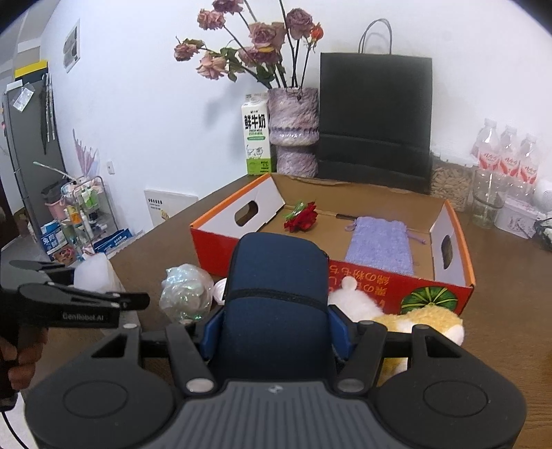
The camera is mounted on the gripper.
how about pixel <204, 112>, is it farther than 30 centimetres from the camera yes
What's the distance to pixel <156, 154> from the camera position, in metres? 1.037 metres, roughly.
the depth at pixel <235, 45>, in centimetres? Pixel <235, 45> sits about 60.4 centimetres away.
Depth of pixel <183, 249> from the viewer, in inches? Looks like 16.2 inches.
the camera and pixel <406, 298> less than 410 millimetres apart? yes
